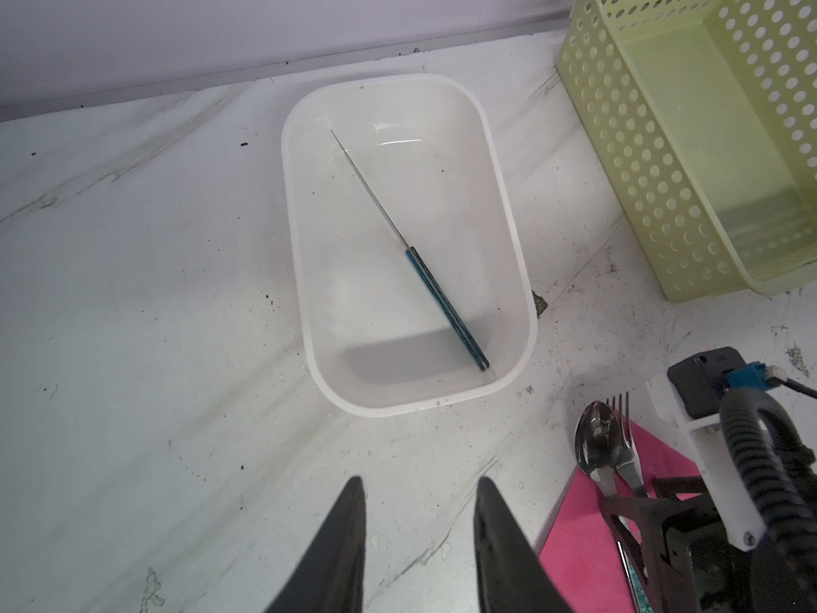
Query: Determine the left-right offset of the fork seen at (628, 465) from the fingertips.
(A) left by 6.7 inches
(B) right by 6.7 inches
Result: B
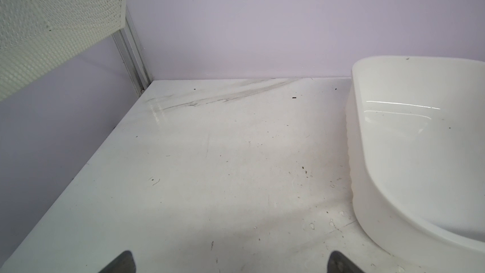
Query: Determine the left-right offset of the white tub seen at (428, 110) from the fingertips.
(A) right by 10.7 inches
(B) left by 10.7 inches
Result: A
